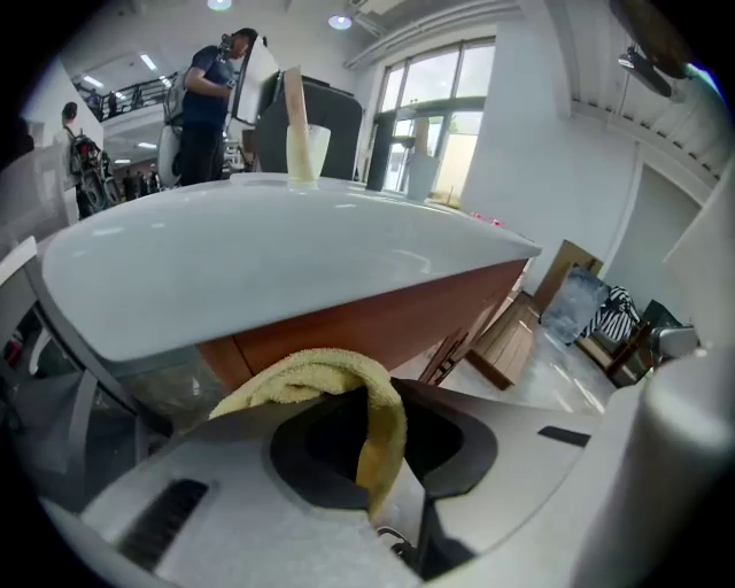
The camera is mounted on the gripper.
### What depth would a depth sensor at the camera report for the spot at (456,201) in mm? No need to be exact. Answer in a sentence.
I'd estimate 2689 millimetres.

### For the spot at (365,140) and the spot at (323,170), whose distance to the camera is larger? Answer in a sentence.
The spot at (365,140) is the more distant one.

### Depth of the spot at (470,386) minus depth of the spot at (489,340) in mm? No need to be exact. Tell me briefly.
-199 millimetres, approximately.

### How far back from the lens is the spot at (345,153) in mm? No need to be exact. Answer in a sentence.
The spot at (345,153) sits about 591 millimetres away.

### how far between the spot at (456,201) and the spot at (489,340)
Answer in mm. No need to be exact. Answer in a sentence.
I'd say 2647 millimetres.

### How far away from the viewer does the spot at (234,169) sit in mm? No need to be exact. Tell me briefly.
Looks like 2241 millimetres.

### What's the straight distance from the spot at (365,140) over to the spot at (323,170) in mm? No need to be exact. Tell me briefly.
Just about 5125 millimetres.

